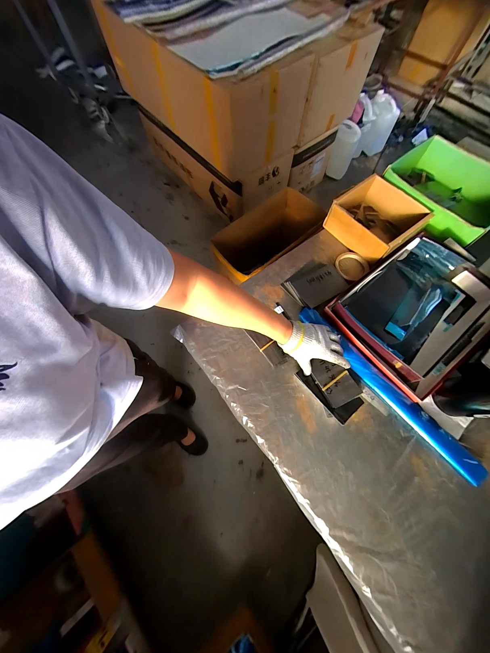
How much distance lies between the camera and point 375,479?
0.45 m

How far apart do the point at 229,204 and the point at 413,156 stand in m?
1.05

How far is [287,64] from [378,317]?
1.07 m

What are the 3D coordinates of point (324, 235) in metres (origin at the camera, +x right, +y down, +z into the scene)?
(0.234, -0.268, 0.660)

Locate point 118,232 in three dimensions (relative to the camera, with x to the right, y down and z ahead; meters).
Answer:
(-0.121, -0.090, 0.214)

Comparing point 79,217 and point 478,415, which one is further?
point 478,415

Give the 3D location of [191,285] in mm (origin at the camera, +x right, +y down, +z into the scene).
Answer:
(-81, -62, 341)

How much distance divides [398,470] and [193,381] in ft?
3.34

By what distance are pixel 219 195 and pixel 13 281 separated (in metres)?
1.57

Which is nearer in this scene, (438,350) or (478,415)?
(478,415)

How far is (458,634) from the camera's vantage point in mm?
375

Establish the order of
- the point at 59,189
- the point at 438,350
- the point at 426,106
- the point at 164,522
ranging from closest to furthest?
the point at 59,189 → the point at 438,350 → the point at 164,522 → the point at 426,106

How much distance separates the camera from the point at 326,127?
1.26 m

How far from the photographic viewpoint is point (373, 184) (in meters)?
0.63

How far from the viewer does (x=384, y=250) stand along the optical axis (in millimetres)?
560

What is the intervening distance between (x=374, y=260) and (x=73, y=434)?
0.71 m

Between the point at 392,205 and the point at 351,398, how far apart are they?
57.0cm

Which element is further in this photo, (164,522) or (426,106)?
(426,106)

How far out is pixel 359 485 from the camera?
1.444ft

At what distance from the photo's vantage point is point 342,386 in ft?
1.62

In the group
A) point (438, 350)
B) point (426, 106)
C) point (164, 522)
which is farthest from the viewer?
point (426, 106)

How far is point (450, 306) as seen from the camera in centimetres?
57.2

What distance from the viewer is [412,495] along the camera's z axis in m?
0.44
